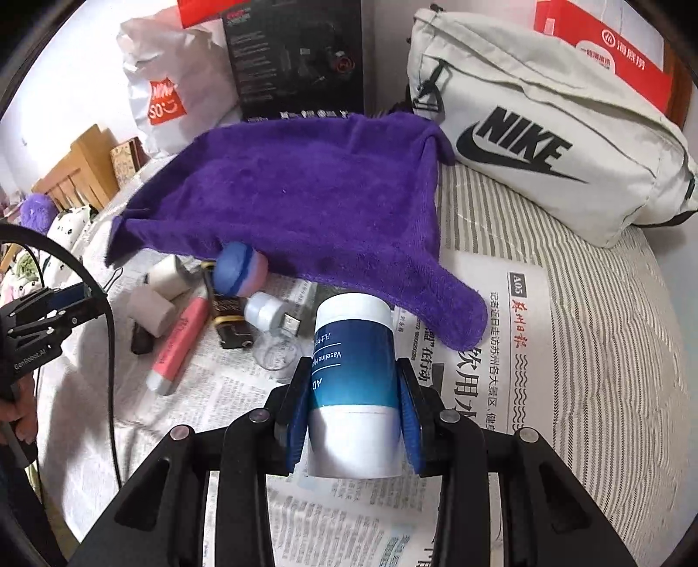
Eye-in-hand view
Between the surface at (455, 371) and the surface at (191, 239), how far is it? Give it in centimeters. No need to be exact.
About 22 cm, straight-line.
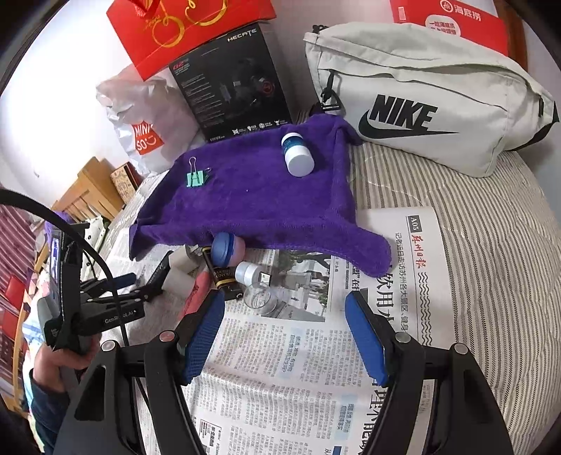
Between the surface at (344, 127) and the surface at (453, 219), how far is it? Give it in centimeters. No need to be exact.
About 20 cm, straight-line.
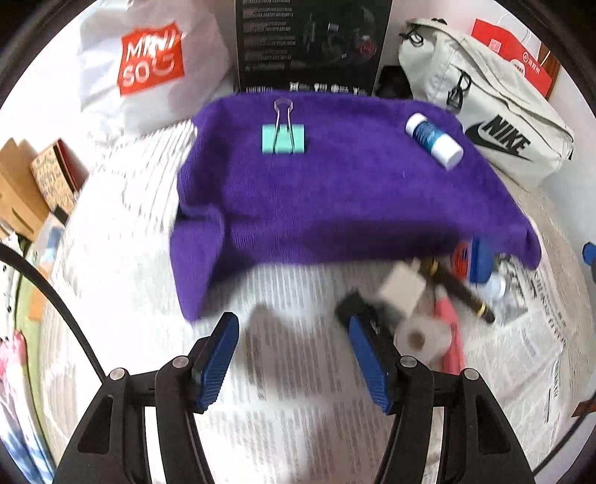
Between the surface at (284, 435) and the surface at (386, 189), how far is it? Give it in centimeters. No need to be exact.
About 21 cm, straight-line.
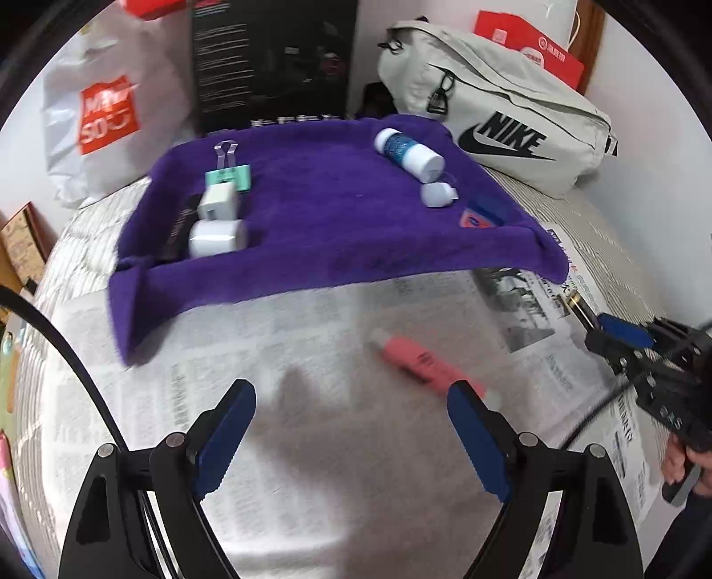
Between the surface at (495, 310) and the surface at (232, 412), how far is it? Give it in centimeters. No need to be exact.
About 19 cm, straight-line.
